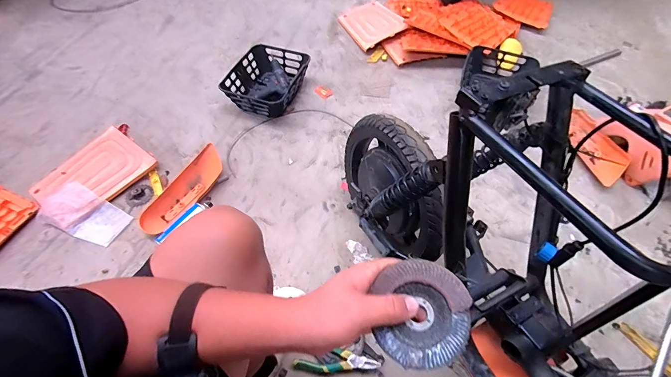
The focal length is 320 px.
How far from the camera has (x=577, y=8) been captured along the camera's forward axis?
1.933m

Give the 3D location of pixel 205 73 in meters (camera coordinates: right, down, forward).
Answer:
(-0.609, -0.540, 1.472)

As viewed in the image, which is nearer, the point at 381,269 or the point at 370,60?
the point at 381,269

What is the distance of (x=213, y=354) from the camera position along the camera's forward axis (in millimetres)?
305

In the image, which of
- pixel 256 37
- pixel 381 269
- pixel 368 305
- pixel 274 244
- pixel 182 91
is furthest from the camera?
pixel 256 37

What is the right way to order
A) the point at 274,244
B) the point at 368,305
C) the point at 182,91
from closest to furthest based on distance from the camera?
1. the point at 368,305
2. the point at 274,244
3. the point at 182,91

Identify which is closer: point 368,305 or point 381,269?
point 368,305

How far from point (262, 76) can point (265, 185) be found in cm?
60.9

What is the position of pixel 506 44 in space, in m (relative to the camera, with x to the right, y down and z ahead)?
(0.819, -0.690, 1.521)

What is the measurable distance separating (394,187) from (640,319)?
83.5 cm

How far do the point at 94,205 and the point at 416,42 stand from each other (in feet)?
4.888

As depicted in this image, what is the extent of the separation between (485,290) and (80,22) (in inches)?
83.23

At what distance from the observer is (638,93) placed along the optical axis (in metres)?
1.457

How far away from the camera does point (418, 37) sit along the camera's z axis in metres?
1.558

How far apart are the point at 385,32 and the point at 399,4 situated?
0.394 m

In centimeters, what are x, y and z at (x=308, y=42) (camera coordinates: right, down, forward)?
(-14.7, -79.0, 170.3)

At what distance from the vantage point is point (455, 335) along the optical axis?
279 millimetres

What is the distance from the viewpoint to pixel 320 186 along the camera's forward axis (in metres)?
1.101

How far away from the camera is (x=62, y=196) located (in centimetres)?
96.7

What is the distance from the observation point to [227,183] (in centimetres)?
110.1

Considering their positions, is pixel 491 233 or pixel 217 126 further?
pixel 217 126

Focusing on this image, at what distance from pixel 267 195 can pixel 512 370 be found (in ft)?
2.666

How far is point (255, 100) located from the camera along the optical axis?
4.164 ft
